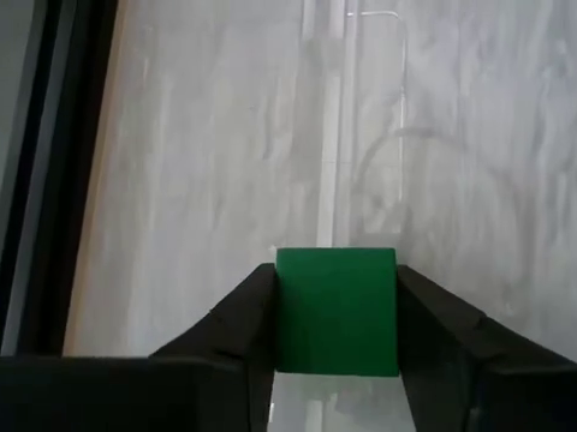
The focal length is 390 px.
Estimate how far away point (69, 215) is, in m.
0.15
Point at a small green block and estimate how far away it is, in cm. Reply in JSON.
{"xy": [337, 323], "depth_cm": 9.3}
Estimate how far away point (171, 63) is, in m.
0.15
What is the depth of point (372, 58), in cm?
13.2
